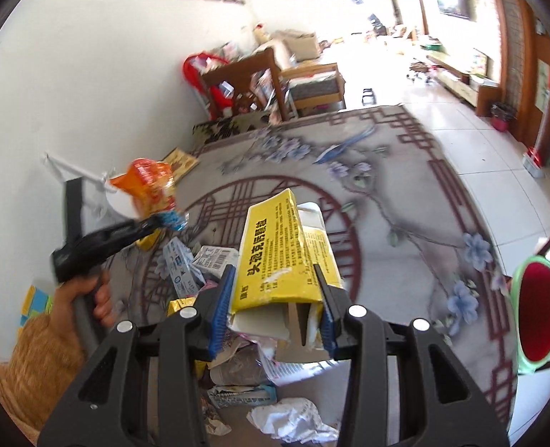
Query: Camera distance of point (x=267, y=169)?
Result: 49.7 centimeters, roughly.
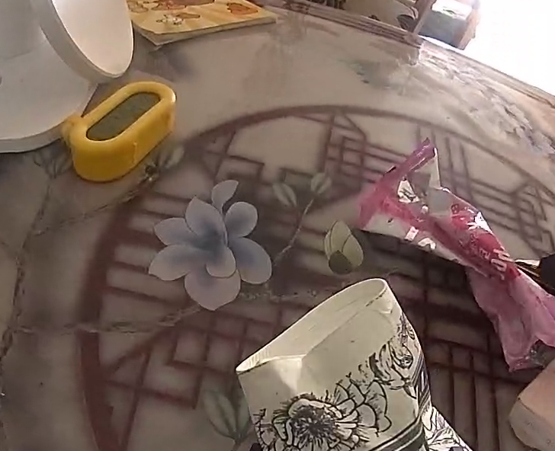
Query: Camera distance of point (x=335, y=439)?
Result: 9.4 centimeters, roughly.
